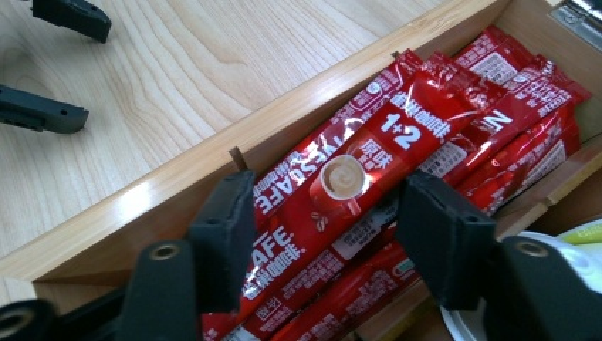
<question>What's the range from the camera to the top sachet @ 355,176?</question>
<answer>10.2 centimeters</answer>
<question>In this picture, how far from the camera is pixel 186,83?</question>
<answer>20.2 centimeters</answer>
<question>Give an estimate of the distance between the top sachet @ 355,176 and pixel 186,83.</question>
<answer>14.8 centimeters</answer>
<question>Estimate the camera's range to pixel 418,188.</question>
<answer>8.1 centimeters</answer>
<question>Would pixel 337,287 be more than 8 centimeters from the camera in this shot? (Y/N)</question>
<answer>Y</answer>
